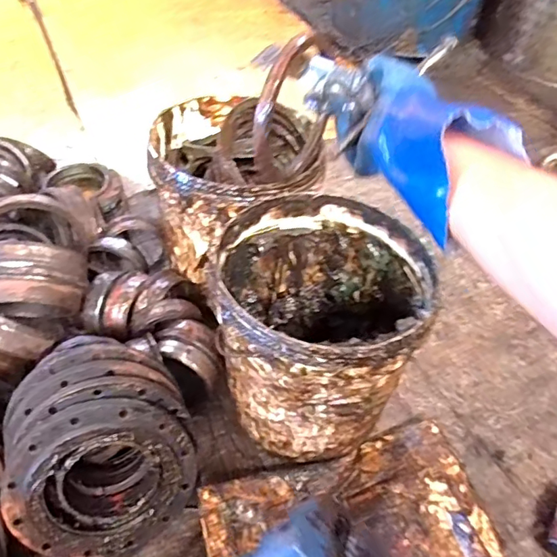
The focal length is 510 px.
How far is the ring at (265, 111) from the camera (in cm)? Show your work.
Edges: (291, 39), (290, 177)
Actual span ~ 16.9 cm
Span in the image = sqrt((291 - 290)**2 + (177 - 39)**2) = 138 px
Distance = focal length * actual span / span in the image = 510 * 16.9 / 138 = 62.5 cm
